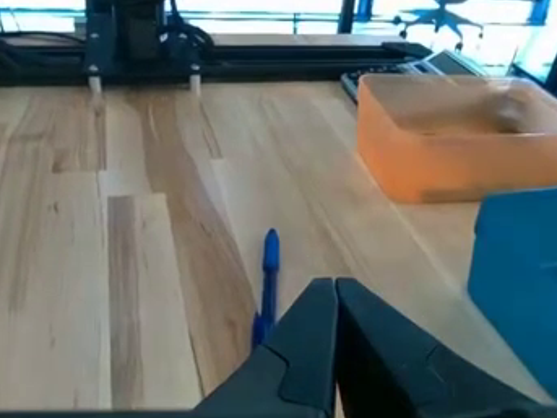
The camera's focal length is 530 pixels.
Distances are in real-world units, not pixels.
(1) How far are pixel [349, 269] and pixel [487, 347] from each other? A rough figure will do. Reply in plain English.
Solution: roughly 101 millimeters
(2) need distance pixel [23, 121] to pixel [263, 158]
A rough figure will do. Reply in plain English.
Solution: roughly 230 millimeters
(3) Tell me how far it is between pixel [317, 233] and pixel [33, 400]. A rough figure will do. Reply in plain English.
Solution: My estimate is 216 millimeters.
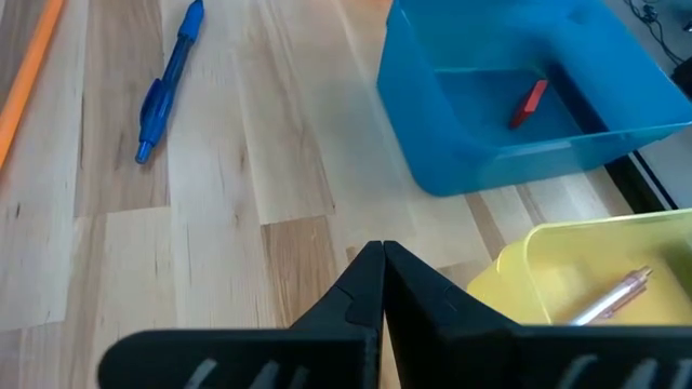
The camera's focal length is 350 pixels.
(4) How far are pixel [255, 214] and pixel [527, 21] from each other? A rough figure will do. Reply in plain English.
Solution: roughly 250 millimeters
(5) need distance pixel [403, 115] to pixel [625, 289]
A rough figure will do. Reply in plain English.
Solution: roughly 179 millimeters
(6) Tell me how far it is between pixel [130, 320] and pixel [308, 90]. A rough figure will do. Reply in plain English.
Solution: My estimate is 173 millimeters.
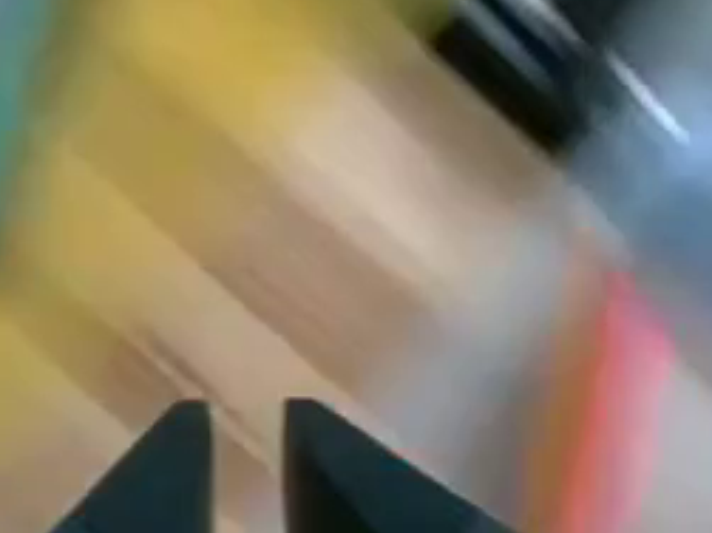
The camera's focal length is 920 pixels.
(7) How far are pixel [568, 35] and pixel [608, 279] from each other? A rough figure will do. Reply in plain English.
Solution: roughly 72 millimeters
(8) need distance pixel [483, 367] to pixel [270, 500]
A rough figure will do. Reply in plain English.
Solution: roughly 72 millimeters
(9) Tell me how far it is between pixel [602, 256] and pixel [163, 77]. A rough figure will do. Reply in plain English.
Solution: My estimate is 140 millimeters.
